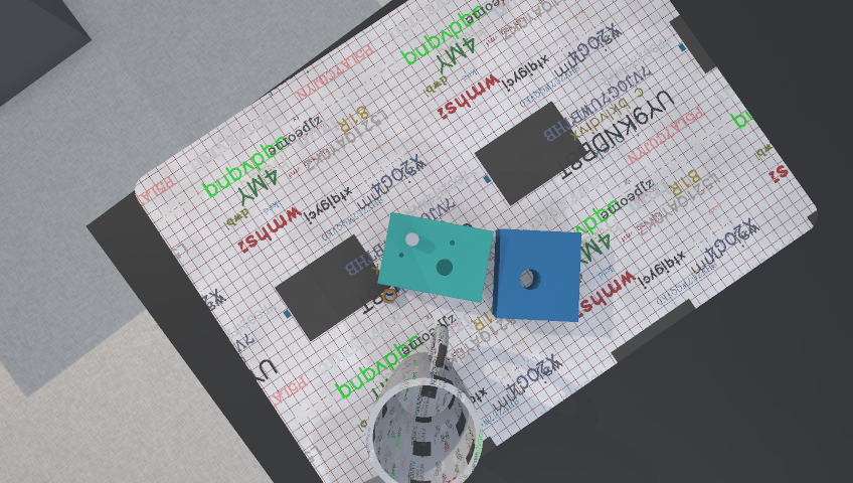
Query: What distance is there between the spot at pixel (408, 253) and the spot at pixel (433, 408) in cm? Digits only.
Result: 15
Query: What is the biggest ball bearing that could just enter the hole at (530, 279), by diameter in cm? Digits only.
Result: 2
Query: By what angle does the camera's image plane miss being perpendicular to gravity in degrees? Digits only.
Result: 2
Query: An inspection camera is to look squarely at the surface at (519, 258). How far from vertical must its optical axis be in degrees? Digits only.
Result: 0
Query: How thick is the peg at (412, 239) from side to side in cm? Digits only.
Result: 1
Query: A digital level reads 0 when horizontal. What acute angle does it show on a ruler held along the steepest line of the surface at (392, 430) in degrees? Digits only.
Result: 85
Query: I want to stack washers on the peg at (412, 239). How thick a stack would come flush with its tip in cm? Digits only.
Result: 1
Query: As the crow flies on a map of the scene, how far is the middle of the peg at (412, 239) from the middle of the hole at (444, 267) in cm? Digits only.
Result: 4
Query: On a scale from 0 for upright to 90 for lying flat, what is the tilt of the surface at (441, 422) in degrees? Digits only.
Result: 6
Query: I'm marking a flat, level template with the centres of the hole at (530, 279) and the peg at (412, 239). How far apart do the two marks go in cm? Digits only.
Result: 11
